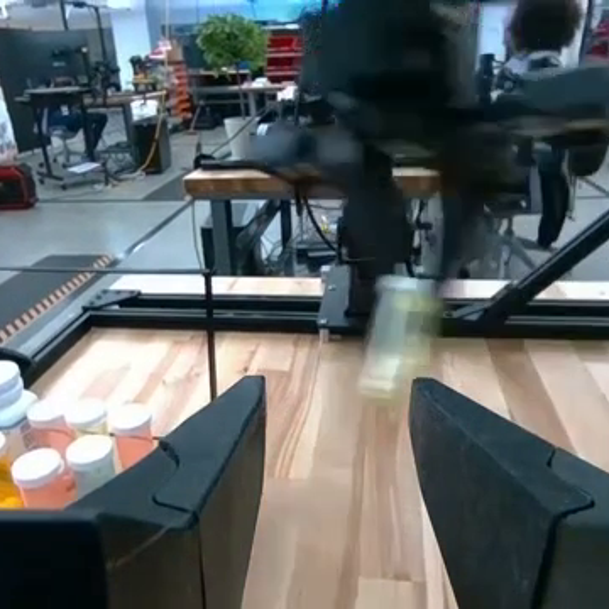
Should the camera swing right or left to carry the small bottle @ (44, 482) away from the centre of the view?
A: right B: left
A
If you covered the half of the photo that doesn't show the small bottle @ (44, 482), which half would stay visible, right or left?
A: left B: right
A
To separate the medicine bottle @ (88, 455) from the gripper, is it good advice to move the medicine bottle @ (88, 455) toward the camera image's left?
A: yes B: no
A
